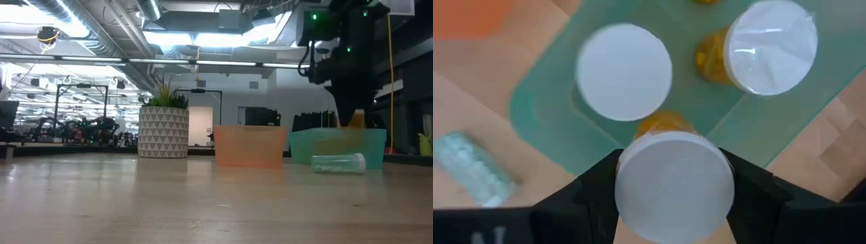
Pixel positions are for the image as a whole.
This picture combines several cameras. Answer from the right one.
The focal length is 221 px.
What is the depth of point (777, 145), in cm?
19.4
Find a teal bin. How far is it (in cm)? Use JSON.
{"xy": [542, 107], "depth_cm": 17.3}
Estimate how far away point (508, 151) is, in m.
0.18
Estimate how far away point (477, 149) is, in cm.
17.1
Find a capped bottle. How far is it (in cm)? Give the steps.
Pixel: (675, 182)
Endpoints: (631, 229), (708, 141)
Size in the image = sqrt((708 - 631)**2 + (229 - 141)**2) = 117 px
Real size ~ 4.2 cm
Depth = focal length * real size / size in the image = 221 * 4.2 / 117 = 7.9 cm
